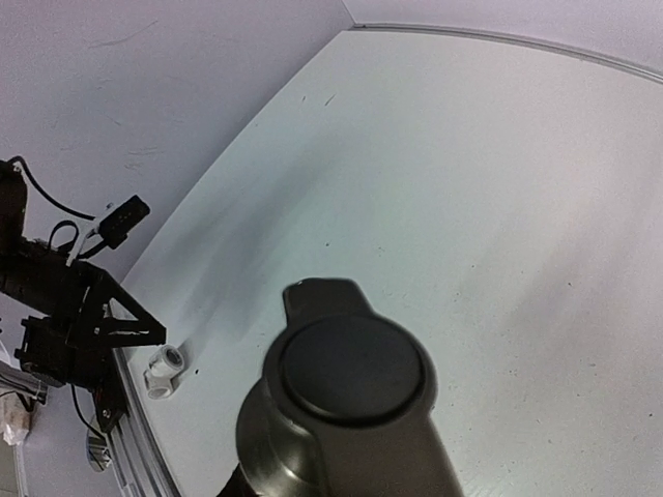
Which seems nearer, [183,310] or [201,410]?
[201,410]

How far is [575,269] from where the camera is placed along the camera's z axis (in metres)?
0.24

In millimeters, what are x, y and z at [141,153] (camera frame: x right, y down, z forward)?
(-312, -163, 541)

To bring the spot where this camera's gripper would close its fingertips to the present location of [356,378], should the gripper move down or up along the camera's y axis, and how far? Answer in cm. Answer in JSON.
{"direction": "up", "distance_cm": 3.0}

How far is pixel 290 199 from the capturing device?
45.1 centimetres

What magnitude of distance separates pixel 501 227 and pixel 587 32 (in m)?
0.32

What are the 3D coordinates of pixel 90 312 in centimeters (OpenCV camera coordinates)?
(-19.0, 5.1, 24.6)

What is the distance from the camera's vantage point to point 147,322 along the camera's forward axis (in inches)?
11.03

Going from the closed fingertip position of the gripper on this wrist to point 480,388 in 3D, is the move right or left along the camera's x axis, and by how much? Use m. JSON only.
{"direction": "right", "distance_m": 0.116}

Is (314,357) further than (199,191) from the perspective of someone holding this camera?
No

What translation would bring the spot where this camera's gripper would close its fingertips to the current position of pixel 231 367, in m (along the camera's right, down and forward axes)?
(-0.104, 0.078, 0.276)

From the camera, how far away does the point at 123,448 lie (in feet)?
1.25

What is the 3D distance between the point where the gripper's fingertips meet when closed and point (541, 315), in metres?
0.22

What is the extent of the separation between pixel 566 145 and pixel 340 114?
0.31m

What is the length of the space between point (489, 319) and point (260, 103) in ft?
1.80

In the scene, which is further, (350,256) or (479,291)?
(350,256)

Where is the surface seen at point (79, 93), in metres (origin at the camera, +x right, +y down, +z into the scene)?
(-0.384, -0.244, 0.432)

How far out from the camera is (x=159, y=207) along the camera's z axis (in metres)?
0.60

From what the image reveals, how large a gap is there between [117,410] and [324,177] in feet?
1.41

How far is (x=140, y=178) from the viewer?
0.56 m

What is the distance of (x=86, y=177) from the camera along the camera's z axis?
19.62 inches

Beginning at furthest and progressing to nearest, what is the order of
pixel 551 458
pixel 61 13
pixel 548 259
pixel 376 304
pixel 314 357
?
1. pixel 61 13
2. pixel 376 304
3. pixel 548 259
4. pixel 551 458
5. pixel 314 357

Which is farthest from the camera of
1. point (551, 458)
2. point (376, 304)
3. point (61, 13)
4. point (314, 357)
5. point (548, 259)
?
point (61, 13)

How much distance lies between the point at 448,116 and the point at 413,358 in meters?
0.39

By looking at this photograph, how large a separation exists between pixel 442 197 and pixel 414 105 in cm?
15.6

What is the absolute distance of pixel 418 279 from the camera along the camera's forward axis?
310 mm

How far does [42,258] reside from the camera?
0.24 m
